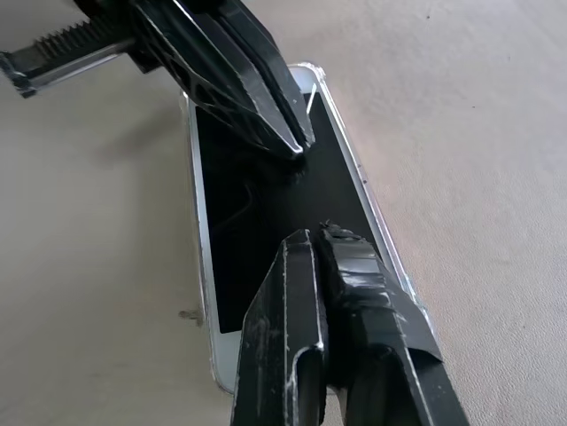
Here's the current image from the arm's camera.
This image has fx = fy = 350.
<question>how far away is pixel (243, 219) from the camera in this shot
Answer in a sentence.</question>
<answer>I'd estimate 4.4 inches.</answer>
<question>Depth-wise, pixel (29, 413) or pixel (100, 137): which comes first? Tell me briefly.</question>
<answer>Pixel (29, 413), by the look of it.</answer>
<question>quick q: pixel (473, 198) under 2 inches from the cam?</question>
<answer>No</answer>
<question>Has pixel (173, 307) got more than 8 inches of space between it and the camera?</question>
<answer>No</answer>
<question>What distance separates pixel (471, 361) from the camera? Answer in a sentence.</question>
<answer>Its depth is about 4.1 inches.</answer>
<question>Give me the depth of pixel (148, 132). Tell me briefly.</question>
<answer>Close to 5.6 inches.</answer>
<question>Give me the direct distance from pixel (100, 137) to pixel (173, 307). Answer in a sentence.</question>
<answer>They're about 3.1 inches apart.</answer>
